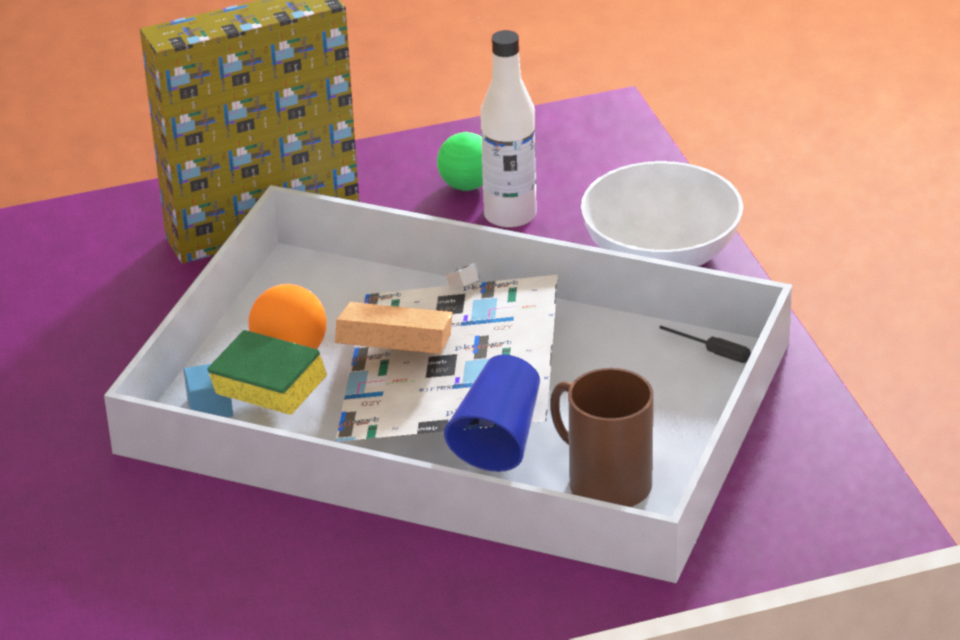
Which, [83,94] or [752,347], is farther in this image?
[83,94]

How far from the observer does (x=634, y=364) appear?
2.751 meters

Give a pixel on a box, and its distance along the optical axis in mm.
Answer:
[247,113], 2855 mm

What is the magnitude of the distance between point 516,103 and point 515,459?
0.508 m

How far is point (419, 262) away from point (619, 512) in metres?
0.538

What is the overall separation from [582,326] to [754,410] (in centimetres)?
23.3

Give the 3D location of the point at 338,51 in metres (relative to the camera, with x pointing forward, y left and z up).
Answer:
(2.860, 0.155, 0.294)

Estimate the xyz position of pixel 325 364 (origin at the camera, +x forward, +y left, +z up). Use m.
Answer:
(2.767, 0.164, -0.047)

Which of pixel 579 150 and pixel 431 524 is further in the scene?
pixel 579 150

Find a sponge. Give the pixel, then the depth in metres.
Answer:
(267, 372), 2.619 metres

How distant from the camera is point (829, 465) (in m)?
2.613

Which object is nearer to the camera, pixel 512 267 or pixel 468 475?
pixel 468 475

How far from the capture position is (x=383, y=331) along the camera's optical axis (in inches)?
103.96

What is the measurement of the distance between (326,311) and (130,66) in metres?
1.979

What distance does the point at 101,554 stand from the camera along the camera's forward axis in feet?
8.330

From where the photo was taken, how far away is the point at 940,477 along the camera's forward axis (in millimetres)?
3729

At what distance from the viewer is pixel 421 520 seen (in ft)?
8.388

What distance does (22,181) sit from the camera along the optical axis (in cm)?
442.2

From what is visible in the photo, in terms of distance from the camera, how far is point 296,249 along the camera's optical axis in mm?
2940
